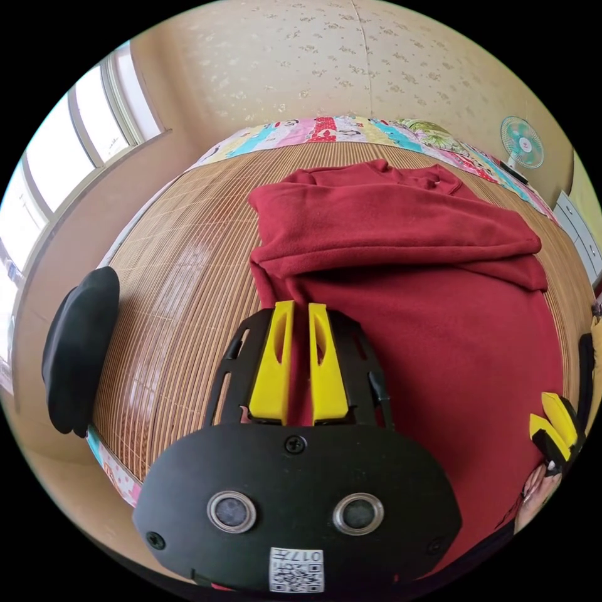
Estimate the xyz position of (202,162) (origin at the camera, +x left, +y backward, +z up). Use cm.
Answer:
(49.0, -59.6, 69.9)

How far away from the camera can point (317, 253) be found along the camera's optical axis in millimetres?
157

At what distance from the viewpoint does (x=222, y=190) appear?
35.3 cm

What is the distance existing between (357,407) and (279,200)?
219 mm

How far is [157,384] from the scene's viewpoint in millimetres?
163

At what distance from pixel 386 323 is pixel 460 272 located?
0.417 ft

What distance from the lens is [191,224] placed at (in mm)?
299

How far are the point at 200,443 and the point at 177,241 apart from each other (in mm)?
362

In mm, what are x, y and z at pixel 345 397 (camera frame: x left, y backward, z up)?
(-17, -68, -38)

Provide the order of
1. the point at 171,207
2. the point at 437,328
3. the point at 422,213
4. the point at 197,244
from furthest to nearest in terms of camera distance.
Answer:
1. the point at 171,207
2. the point at 197,244
3. the point at 422,213
4. the point at 437,328

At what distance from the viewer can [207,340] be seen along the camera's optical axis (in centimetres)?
18.2

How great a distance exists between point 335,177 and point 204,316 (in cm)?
33.0

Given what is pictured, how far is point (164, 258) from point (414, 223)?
403mm

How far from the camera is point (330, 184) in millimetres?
271

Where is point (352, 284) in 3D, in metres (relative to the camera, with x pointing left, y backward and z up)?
(-0.050, -0.180, 0.024)

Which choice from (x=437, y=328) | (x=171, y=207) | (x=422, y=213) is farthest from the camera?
(x=171, y=207)

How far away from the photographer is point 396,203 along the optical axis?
0.190 m

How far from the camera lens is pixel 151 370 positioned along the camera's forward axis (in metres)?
0.172

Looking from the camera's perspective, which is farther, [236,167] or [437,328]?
[236,167]

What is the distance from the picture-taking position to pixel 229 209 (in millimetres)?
302

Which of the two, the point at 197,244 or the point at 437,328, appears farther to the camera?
the point at 197,244

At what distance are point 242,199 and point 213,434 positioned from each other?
387 millimetres

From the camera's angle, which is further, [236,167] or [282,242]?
[236,167]
